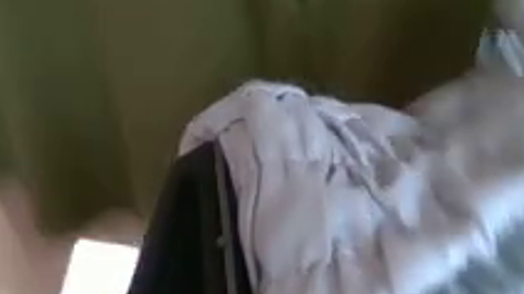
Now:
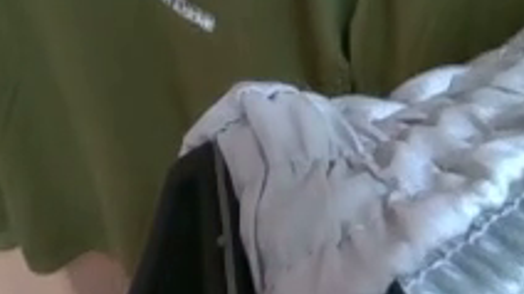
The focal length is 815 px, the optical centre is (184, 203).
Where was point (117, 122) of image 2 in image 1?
[39, 41]
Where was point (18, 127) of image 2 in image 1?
out of view
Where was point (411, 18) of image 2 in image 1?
out of view
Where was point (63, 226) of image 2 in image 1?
out of view
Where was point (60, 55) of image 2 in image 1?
out of view
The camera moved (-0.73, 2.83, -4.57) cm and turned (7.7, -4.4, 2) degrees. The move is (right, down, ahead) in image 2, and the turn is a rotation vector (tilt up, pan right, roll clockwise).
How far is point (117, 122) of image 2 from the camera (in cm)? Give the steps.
Same point in image 1: (39, 41)
Lens distortion: small
Corrected for the turn = (39, 41) rotated by (-7.7, 4.4, -2) degrees = (101, 158)
Parallax in y = 158 − 122 = 36 px
Pixels from centre = 158 − 203 = -45 px
Depth = (focal length × move down − pixels from centre × move ahead) ÷ parallax = (815 × 2.83 − (-45) × (-4.57)) ÷ 36 = (2306.45 − 205.65) ÷ 36 = 2100.8 ÷ 36 = 58.4 cm
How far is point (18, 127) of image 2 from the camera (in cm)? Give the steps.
Same point in image 1: out of view, so can't triangulate
Estimated depth ≈ 64.3 cm
